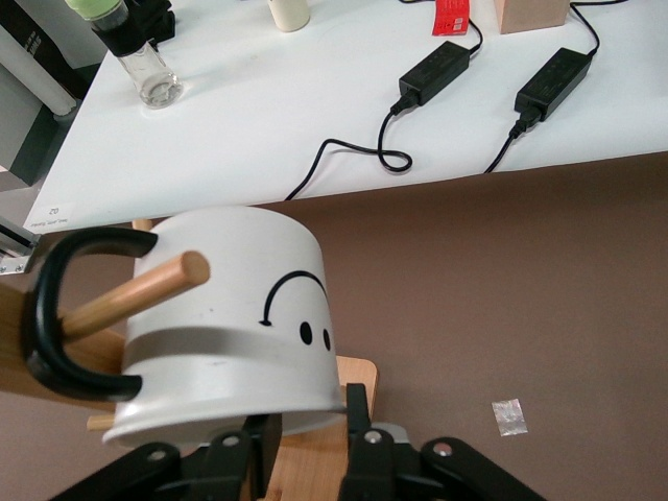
How much further from the lens than the black handle at column 44, row 311 is the point at column 616, row 32 (cm)? Format: JSON
Answer:
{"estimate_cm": 46.4}
How much further from the lens than the wooden peg at column 135, row 299 is the point at column 143, row 99 (cm)? Format: JSON
Answer:
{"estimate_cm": 59.5}
How much further from the lens than the cup at column 225, row 323 is the point at column 308, row 192 (cm)? Format: JSON
Answer:
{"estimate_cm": 41.0}
How much further from the lens than the point at column 334, row 389 is the point at column 82, row 203 (cm)? Format: JSON
Answer:
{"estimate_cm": 48.1}
Is distance camera to the point at column 303, row 110 smaller than 33 cm? Format: JSON
Answer:
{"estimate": false}
Based on this photo, what's the distance between the wooden peg at column 135, row 299 and the cup at column 225, row 323 (cm)? Format: JSON
Answer:
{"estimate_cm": 3.2}
Between the black handle at column 44, row 311 and the point at column 143, row 99, what's the distance (cm)? Format: JSON
Answer:
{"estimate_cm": 71.9}
Give me the direct distance from the point at column 82, row 203 to the point at column 616, row 32. Answer in cm. Format: JSON
Answer:
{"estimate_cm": 84.1}
